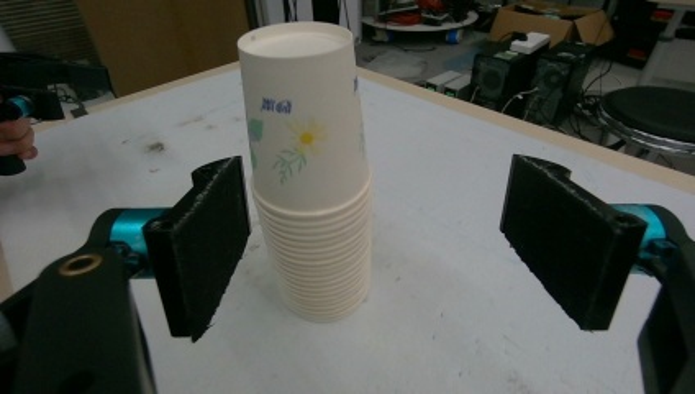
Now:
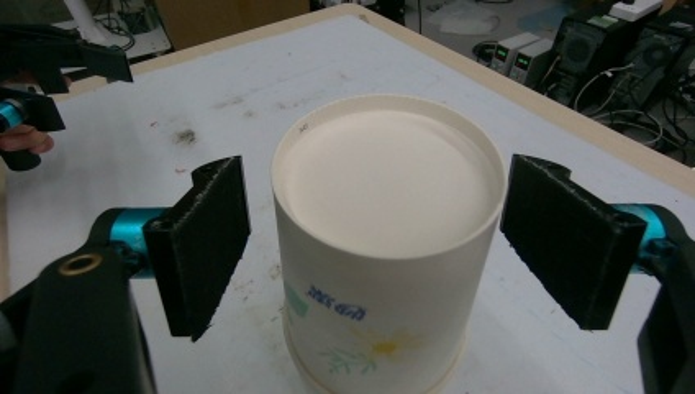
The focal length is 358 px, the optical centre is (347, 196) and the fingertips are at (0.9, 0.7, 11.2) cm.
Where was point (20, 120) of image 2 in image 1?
[28, 112]
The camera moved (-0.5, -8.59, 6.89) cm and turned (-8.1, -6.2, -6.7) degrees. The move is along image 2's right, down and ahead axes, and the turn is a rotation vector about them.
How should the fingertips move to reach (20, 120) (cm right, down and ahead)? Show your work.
Same point in image 1: (28, 112)
Lens distortion: small
Without the rotation = (28, 112) rotated by (8.1, 6.2, 6.7) degrees = (92, 32)
Parallax in y = 32 - 120 = -88 px
Pixels from centre = 32 - 196 = -164 px
Depth = (focal length * move down - pixels from centre * move ahead) / parallax = (358 * (-8.59) - (-164) * 6.89) / (-88) = (-3075.22 - (-1129.96)) / (-88) = -1945.26 / (-88) = 22.1 cm
Right of the camera ~ -20.4 cm
Down from the camera ~ -4.7 cm
From the fingertips = (right, down, depth) - fingertips = (-20.4, -4.7, 22.1) - (0.9, 0.7, 11.2) = (-21.3, -5.4, 10.9) cm
Between the fingers? no
